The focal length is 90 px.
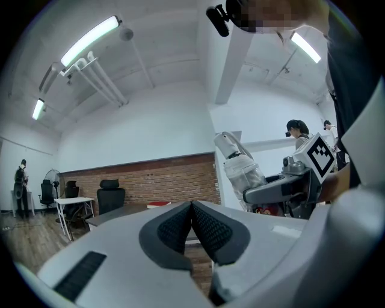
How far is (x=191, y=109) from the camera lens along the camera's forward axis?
1.582 metres

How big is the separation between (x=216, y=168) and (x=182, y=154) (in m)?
0.609

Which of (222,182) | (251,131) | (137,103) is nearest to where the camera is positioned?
(222,182)

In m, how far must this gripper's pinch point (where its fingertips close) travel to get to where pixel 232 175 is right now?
0.100

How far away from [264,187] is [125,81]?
8.803ft

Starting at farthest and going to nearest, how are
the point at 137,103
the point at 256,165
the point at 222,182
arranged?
the point at 137,103 > the point at 222,182 > the point at 256,165

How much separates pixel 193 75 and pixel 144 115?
139.5 cm

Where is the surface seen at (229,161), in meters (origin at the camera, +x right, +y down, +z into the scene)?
(0.082, 0.015, 0.185)

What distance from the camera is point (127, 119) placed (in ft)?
5.282

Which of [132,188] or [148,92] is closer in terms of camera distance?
[132,188]

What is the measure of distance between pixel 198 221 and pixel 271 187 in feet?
0.423

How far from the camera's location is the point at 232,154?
0.187 meters

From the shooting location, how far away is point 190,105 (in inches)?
63.35

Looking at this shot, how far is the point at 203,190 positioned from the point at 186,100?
1709mm

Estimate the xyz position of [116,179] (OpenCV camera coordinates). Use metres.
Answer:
(-1.514, 0.492, 1.502)

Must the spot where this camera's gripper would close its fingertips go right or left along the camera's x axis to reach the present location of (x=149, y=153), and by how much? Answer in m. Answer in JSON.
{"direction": "left", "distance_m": 0.716}

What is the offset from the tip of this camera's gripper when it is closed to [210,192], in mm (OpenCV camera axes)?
(295, 565, 1284)

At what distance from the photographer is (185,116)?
1.556 metres

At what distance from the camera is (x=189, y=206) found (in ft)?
0.323

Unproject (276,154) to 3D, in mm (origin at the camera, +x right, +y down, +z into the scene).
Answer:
(1716, 5, 1449)

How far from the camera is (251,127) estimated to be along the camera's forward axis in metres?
1.404

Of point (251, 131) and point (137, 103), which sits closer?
point (251, 131)

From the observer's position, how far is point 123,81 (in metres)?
1.410

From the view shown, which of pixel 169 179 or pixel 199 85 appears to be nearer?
pixel 169 179

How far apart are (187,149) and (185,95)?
1.158m

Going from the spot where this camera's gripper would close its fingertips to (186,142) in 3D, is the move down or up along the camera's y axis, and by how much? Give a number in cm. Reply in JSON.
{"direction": "up", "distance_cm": 25.2}

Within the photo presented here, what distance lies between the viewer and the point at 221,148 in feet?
0.661
